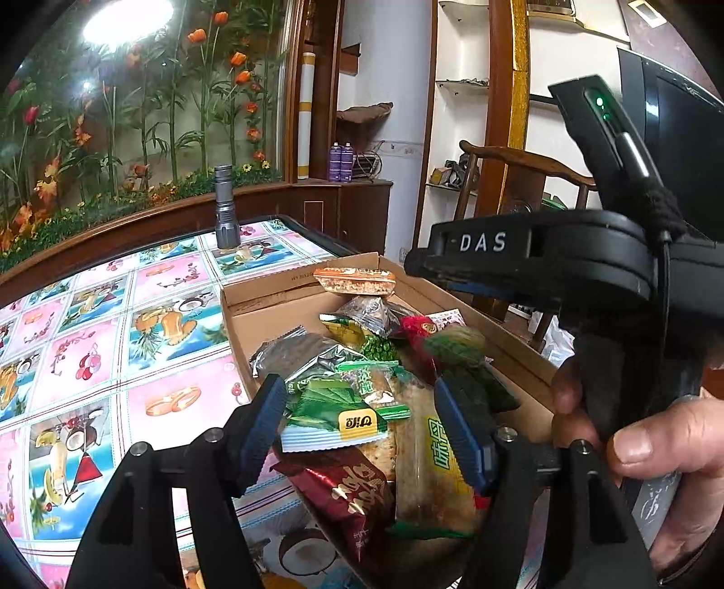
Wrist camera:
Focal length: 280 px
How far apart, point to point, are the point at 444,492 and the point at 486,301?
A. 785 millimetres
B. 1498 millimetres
A

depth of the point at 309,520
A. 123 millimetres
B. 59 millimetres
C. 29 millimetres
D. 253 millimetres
A

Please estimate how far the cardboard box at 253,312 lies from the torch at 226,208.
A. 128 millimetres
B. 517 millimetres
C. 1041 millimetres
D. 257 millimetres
D

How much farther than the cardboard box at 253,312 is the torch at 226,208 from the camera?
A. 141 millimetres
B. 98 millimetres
A

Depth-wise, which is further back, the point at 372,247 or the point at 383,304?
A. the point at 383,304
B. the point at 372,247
B

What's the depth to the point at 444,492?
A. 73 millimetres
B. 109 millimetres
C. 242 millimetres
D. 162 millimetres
B

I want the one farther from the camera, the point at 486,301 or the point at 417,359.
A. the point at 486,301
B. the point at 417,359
A

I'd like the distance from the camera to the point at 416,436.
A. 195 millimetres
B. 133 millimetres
B

